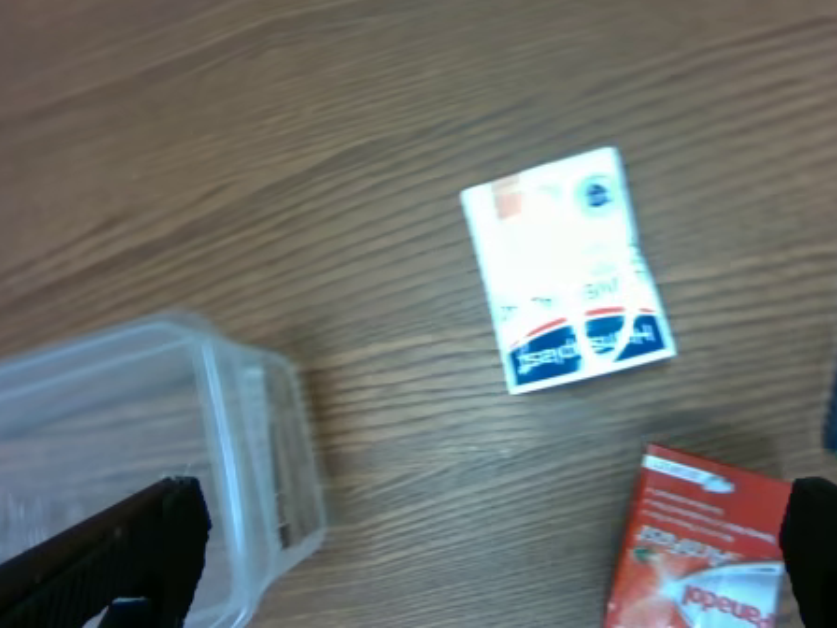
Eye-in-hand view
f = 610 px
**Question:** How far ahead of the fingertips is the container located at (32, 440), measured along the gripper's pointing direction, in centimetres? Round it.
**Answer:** Roughly 22 cm

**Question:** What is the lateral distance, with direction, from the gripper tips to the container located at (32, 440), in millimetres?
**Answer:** Left 277 mm

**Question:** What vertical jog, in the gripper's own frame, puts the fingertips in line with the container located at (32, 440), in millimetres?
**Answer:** Down 164 mm

